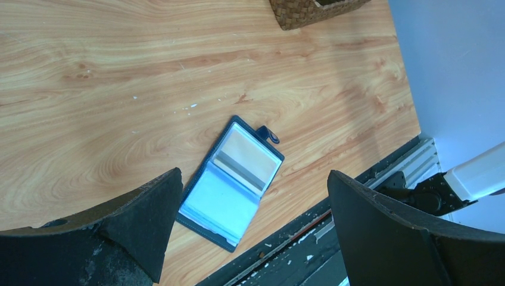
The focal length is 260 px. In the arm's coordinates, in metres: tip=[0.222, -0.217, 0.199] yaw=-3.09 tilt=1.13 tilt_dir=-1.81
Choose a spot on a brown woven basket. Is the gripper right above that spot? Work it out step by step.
Brown woven basket: pixel (299, 13)
Spot straight below the gripper: (170, 180)
Offset right in the image ≈ 0.160 m
Offset up in the image ≈ 0.254 m
Image right, in the arm's axes = (cos(yaw), sin(yaw)) = (cos(-3.09), sin(-3.09)) = (-0.999, -0.052)
Image up, in the arm's axes = (-sin(yaw), cos(yaw)) = (0.052, -0.999)
Move = offset right × image right + offset up × image up = 0.160 × (-0.999, -0.052) + 0.254 × (0.052, -0.999) = (-0.147, -0.262) m
Goal = tip + move = (0.222, -0.217) + (-0.147, -0.262) = (0.075, -0.479) m
Distance to move = √((-0.147)² + (-0.262)²) = 0.300 m
Lined up (within 0.02 m)? 0.300 ≥ 0.02, so no
